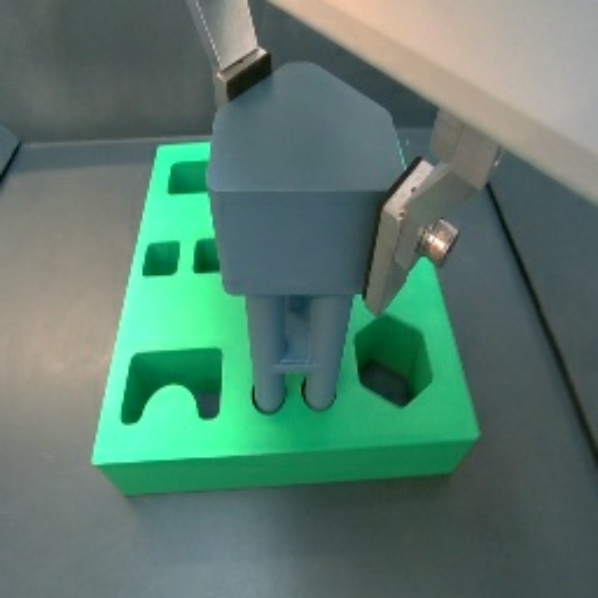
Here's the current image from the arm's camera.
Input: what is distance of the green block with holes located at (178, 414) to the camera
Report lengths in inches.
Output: 9.0 inches, roughly.
